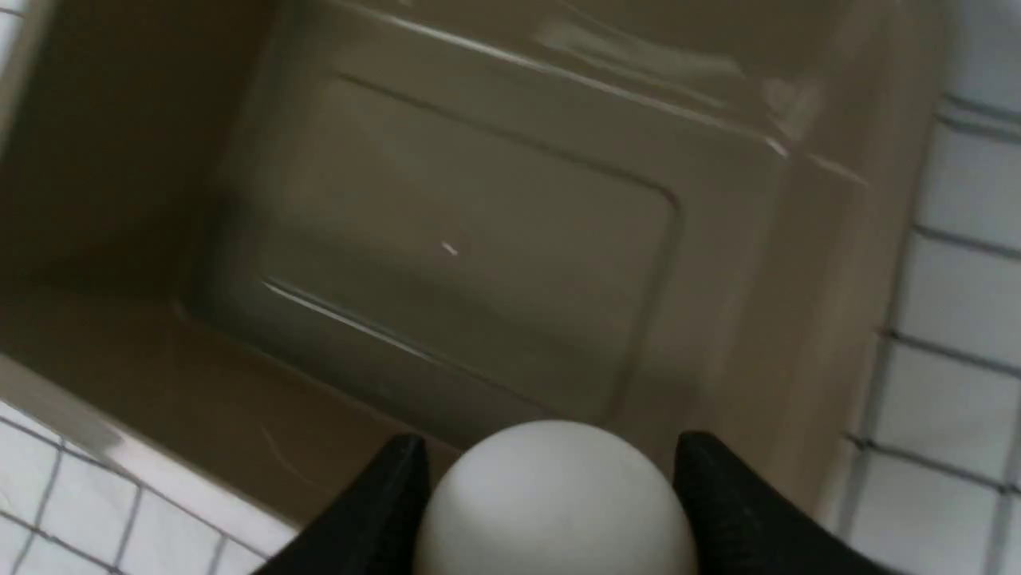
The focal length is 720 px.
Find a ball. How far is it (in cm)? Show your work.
Pixel: (554, 504)
Endpoints: (431, 497), (676, 497)
Size in pixels = 676 − 431 = 245 px
Physical size ≈ 3.5 cm
Depth = focal length × physical size / size in pixels = 720 × 3.5 / 245 = 10.3 cm
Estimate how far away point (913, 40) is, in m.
0.190
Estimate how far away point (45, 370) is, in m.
0.252
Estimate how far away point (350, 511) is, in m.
0.090
